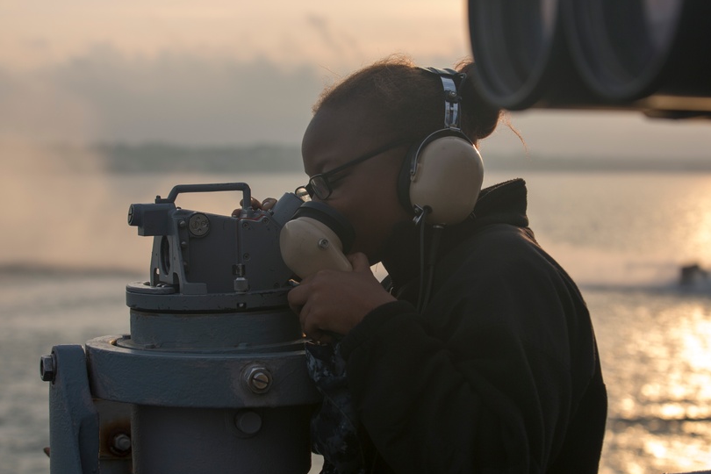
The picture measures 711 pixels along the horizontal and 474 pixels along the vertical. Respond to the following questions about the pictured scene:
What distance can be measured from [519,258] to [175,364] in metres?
0.76

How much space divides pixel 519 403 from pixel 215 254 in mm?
785

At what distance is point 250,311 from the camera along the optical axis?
228cm

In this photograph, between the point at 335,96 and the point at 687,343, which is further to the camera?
the point at 687,343

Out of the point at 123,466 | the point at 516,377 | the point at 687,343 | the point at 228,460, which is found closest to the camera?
the point at 516,377

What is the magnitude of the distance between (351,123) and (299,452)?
2.53ft

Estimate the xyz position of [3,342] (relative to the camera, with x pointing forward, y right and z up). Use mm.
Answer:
(42657, -14578, -4385)

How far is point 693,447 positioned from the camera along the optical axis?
82.0 ft

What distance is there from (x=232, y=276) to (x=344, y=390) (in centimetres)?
41

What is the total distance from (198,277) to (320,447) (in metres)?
0.46

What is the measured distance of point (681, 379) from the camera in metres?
33.5

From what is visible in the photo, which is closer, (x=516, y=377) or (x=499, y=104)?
(x=499, y=104)

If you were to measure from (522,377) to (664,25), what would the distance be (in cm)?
109

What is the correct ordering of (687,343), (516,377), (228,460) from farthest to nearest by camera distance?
(687,343)
(228,460)
(516,377)

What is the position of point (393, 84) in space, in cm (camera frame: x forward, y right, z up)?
(245, 9, 37)

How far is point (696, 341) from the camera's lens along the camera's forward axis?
130ft

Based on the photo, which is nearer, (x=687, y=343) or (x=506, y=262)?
(x=506, y=262)

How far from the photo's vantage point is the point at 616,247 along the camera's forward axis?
2450 inches

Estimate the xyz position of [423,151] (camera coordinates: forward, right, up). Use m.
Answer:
(2.21, 0.15, 0.19)

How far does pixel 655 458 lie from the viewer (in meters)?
23.9

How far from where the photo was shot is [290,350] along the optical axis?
90.3 inches

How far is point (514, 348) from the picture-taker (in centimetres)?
191

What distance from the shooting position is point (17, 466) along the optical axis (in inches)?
1092
